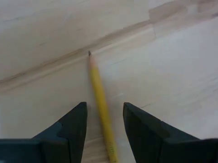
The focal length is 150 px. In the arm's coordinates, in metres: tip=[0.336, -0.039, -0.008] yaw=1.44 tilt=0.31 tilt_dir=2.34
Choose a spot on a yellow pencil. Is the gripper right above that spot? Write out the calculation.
Yellow pencil: at (100, 102)
Where the gripper would land: (105, 108)
Gap right in the image ≈ -0.007 m
Gap up in the image ≈ 0.008 m
Image right, in the arm's axes = (cos(yaw), sin(yaw)) = (cos(1.44), sin(1.44)) = (0.130, 0.991)
Image up, in the arm's axes = (-sin(yaw), cos(yaw)) = (-0.991, 0.130)
Move = gap right · image right + gap up · image up = -0.007 · (0.130, 0.991) + 0.008 · (-0.991, 0.130) = (-0.009, -0.006) m
Goal = tip + move = (0.336, -0.039) + (-0.009, -0.006) = (0.327, -0.045) m
Length of the move = √((-0.009)² + (-0.006)²) = 0.011 m
Lined up (within 0.02 m)? 0.011 < 0.02, so yes
